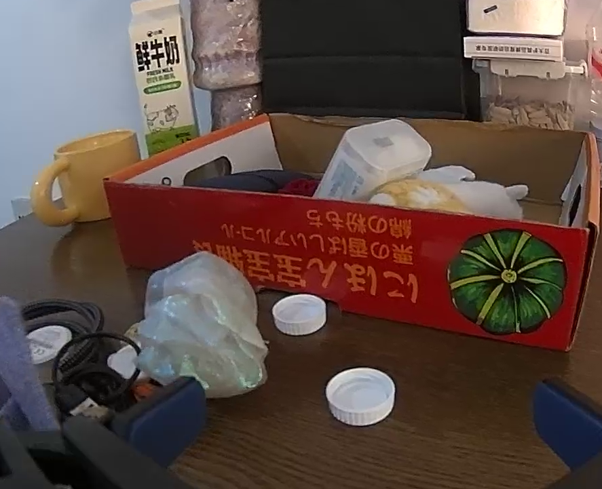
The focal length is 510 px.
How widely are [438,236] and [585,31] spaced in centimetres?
44.0

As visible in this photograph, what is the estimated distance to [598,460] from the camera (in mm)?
64

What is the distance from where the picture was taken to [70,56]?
949mm

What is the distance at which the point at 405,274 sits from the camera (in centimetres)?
26.0

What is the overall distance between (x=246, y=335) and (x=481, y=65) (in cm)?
39.8

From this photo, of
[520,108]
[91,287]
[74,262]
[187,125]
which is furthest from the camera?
[187,125]

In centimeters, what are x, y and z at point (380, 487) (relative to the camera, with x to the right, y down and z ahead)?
(2.8, 9.4, 17.7)

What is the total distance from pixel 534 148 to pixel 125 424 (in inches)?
16.07

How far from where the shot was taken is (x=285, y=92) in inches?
24.42

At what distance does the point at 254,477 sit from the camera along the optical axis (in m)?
0.19

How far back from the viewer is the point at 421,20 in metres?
0.50

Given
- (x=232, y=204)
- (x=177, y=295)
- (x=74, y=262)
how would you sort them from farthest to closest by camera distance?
(x=74, y=262) > (x=232, y=204) > (x=177, y=295)

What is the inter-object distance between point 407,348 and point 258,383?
0.268 ft

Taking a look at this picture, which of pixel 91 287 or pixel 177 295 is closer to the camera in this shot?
pixel 177 295

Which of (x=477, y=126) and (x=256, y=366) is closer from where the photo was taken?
(x=256, y=366)

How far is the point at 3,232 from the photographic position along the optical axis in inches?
20.52

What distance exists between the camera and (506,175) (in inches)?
16.81

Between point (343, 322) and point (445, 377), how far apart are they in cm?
7.3

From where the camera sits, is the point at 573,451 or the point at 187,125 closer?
the point at 573,451

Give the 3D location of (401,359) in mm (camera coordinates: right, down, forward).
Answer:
(50, 58, 248)

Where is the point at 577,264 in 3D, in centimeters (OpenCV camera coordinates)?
(12.7, 0.8, 20.8)

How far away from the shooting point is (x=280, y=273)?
305 mm

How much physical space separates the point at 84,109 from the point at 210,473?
977 mm
